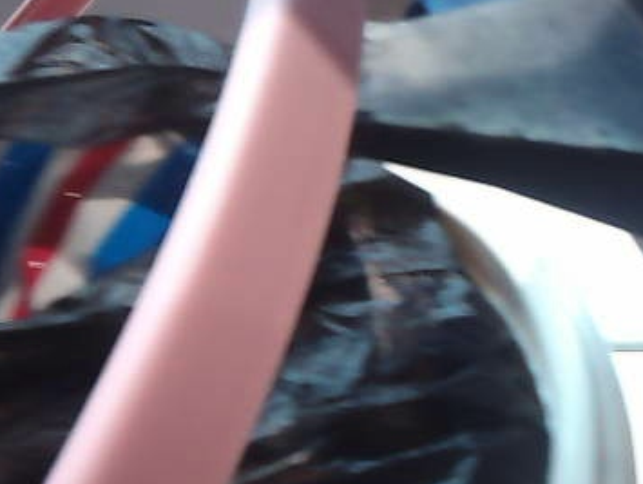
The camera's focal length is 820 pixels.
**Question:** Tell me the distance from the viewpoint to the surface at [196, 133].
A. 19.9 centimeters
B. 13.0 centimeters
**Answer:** A

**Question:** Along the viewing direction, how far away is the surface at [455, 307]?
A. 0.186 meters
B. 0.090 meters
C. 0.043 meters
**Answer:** A

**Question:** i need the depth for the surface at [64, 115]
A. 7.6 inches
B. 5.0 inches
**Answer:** A

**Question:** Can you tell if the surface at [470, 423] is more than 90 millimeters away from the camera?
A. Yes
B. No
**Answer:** A

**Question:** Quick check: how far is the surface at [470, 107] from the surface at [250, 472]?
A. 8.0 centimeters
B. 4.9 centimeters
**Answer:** A

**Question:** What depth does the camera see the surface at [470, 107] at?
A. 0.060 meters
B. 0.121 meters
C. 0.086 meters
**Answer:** B

